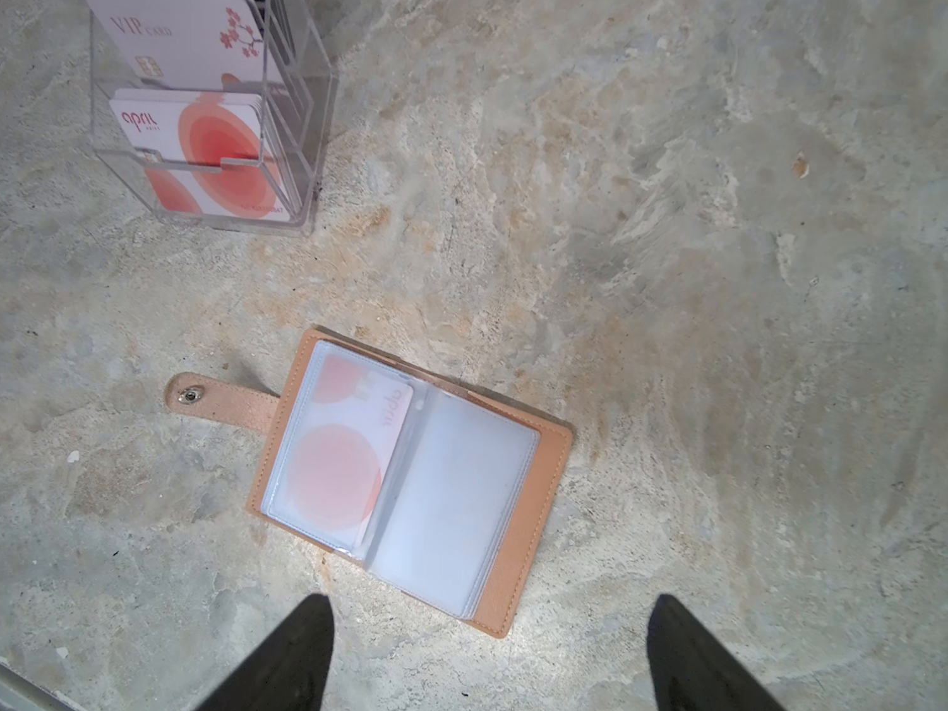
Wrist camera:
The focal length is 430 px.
How far does the TCP still need to travel forward to reach the level of the tan card holder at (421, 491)?
A. 11.7 cm B. 23.6 cm
Answer:
A
What three-part shift, in the hand's frame, reaches the pink VIP card at (185, 35)?
A. 15.0 cm left, 13.2 cm down, 19.3 cm forward B. 15.0 cm right, 13.2 cm up, 19.3 cm forward C. 15.0 cm left, 13.2 cm up, 19.3 cm forward D. 15.0 cm right, 13.2 cm down, 19.3 cm forward
Answer:
C
Hey, is the hand aimed at the tan card holder to within about 5 cm?
A. Yes B. No
Answer:
B
